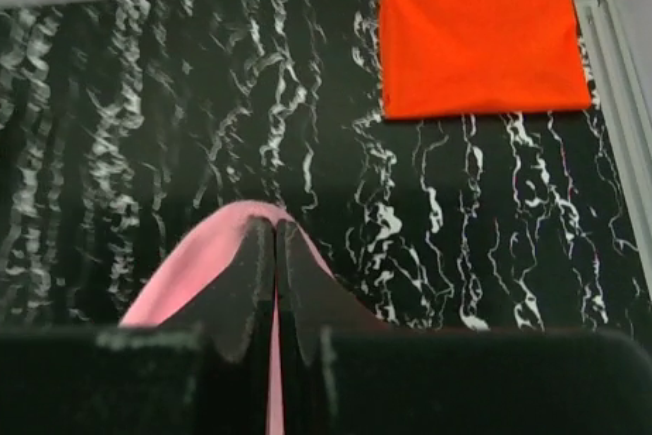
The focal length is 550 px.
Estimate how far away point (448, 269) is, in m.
0.595
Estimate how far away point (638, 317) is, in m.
0.553
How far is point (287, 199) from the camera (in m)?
0.649
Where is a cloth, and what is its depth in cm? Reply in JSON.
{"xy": [470, 44], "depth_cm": 66.9}
